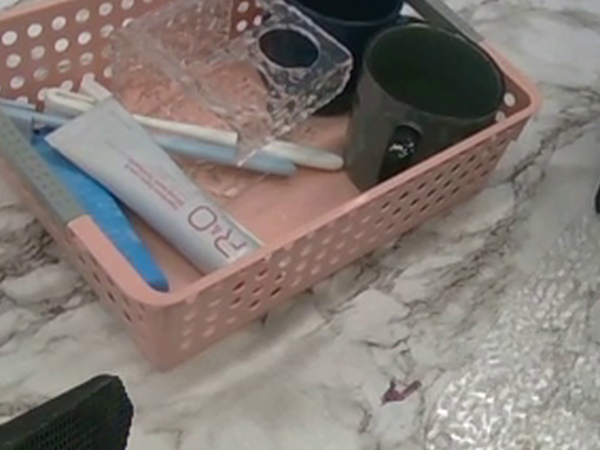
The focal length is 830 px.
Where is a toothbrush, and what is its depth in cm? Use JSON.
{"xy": [58, 100], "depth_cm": 49.3}
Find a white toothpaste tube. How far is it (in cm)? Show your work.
Location: (104, 143)
Opposite edges: (134, 210), (175, 166)
Span in pixels = √((175 − 134)² + (210 − 166)²) = 60 px
Actual span ≈ 3.4 cm
Depth = focal length × actual span ÷ span in pixels = 830 × 3.4 ÷ 60 = 47.0 cm
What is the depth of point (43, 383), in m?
0.43
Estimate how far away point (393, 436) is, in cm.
46.4
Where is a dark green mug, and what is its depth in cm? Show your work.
Location: (431, 90)
Opposite edges: (350, 124), (484, 51)
Span in pixels = √((484 − 350)² + (124 − 51)²) = 153 px
Actual span ≈ 10.0 cm
Depth = focal length × actual span ÷ span in pixels = 830 × 10.0 ÷ 153 = 54.2 cm
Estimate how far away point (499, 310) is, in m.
0.53
